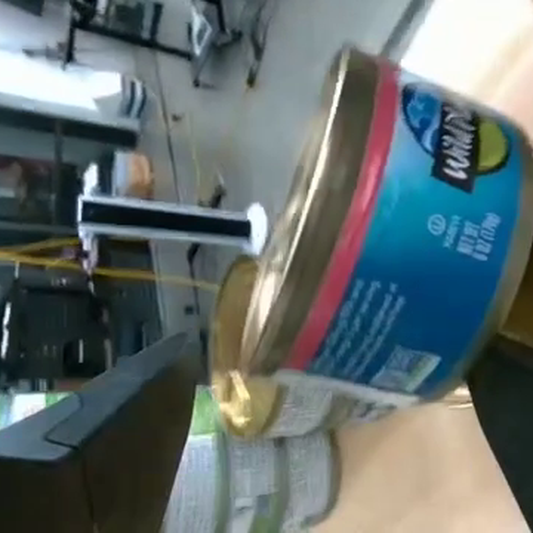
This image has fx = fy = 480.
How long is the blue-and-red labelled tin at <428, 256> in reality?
6.1 centimeters
